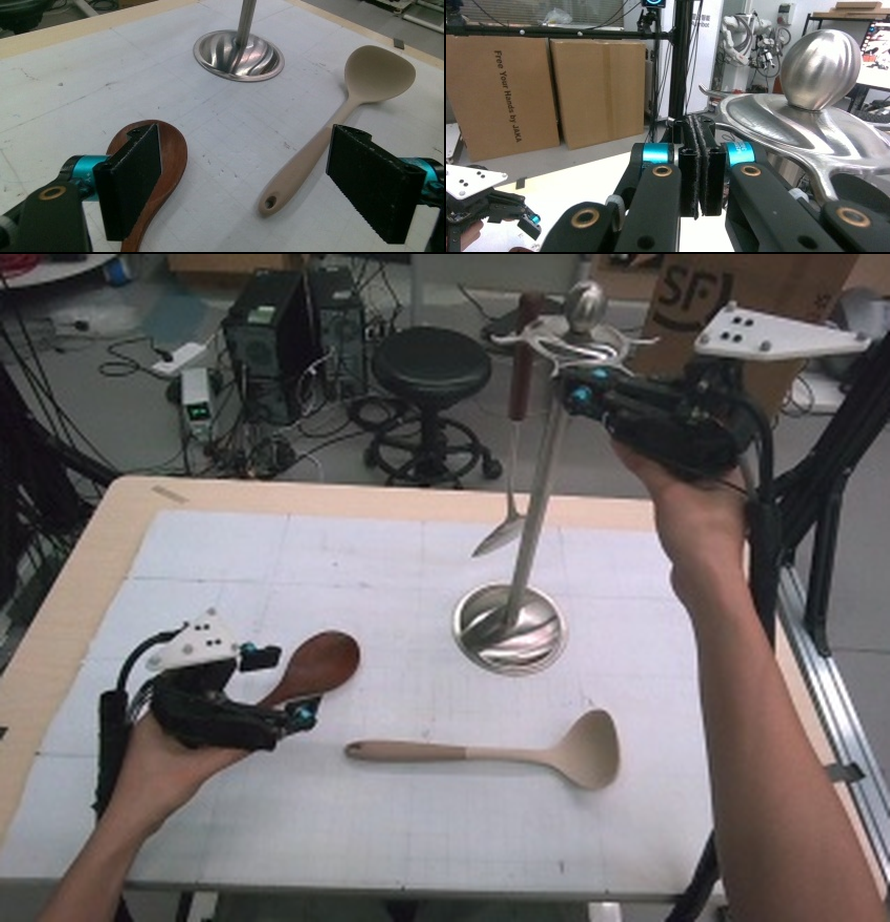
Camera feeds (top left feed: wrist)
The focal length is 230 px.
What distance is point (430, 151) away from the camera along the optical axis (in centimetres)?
28.4

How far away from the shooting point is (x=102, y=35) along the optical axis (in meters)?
0.363

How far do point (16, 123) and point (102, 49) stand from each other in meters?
0.155

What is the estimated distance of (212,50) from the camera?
1.177 ft

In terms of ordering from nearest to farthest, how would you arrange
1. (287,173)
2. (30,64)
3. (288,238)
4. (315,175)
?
(288,238) → (287,173) → (315,175) → (30,64)

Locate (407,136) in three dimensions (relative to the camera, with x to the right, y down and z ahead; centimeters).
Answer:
(24.6, 1.6, 29.7)

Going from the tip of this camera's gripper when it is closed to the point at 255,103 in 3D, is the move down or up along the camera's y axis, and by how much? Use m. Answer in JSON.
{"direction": "up", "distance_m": 0.035}

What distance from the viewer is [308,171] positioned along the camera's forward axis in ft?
0.739

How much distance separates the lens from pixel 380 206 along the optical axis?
7.2 cm

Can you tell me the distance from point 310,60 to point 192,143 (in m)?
0.272

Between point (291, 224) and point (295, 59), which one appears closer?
point (291, 224)

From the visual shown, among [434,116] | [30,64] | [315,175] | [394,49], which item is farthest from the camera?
[394,49]

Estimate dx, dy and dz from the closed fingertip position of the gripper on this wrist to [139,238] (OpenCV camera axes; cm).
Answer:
(-7.2, 7.8, 5.7)

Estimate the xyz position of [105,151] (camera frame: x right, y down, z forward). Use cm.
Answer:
(-11.6, 2.7, 22.6)

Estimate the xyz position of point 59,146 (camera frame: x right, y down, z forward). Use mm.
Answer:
(-161, 21, 223)

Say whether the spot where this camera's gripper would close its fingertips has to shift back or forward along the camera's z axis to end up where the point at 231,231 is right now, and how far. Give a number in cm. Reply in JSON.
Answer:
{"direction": "forward", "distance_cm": 7.8}

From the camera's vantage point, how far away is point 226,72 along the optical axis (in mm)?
330

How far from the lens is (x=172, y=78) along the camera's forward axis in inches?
12.37

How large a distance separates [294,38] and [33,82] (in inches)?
16.66

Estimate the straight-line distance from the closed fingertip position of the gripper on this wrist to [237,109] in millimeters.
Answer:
179

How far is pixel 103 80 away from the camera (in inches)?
11.61

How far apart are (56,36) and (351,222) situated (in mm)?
464

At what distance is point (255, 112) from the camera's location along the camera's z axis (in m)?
0.291

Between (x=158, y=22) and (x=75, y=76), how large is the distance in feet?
0.620

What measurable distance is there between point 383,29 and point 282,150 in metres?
2.799

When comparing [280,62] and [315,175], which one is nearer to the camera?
[315,175]

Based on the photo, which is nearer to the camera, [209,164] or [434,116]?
[209,164]
